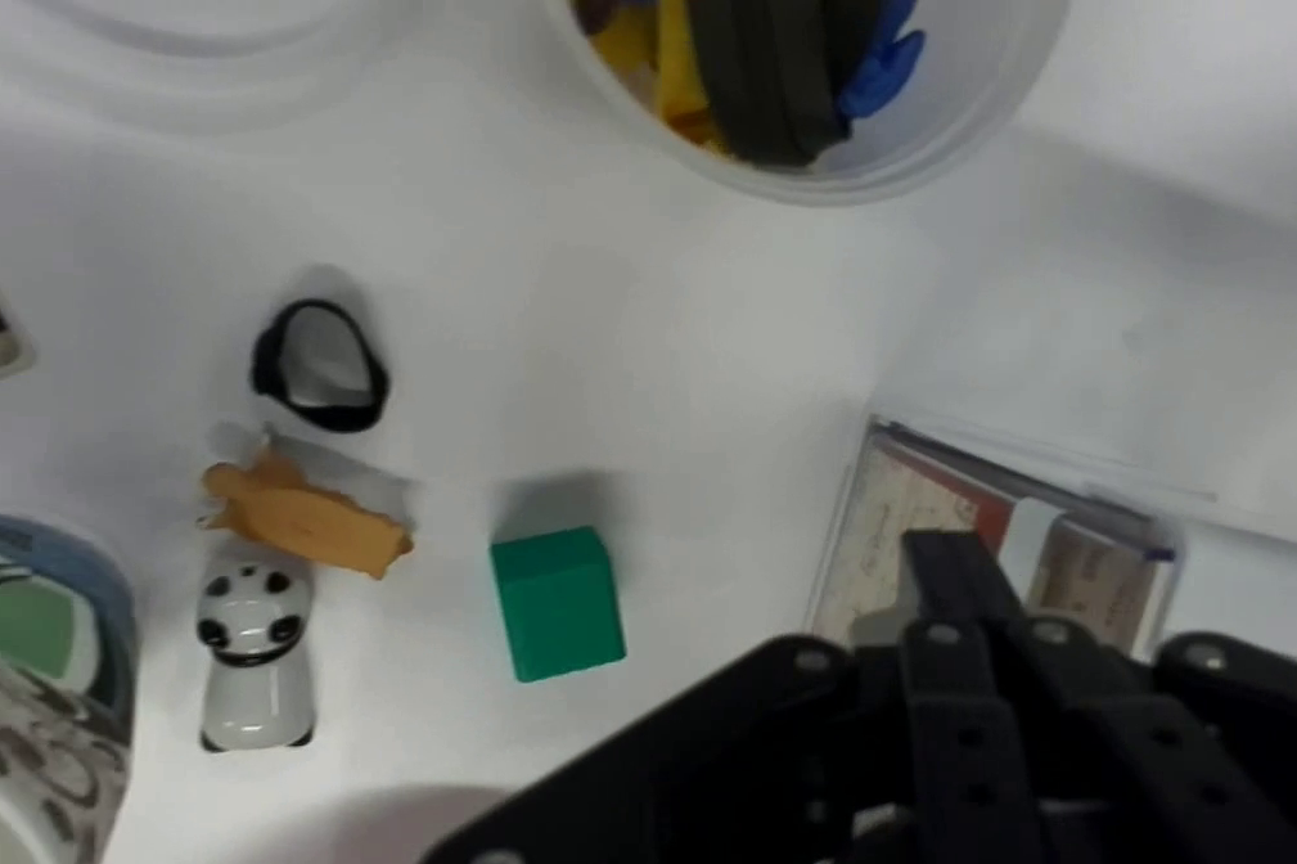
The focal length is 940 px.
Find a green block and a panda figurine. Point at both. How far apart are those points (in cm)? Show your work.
Green block: pixel (552, 567), depth ≈ 24.8 cm
Panda figurine: pixel (255, 586), depth ≈ 23.1 cm
Gap across the image ≈ 6.9 cm
Depth gap = 24.8 - 23.1 = 1.7 cm
Distance = √(gap across the image² + depth gap²) = √(6.9² + 1.7²) = 7.1 cm
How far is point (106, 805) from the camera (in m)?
0.171
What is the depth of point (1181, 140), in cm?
30.9
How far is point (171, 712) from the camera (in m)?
0.248
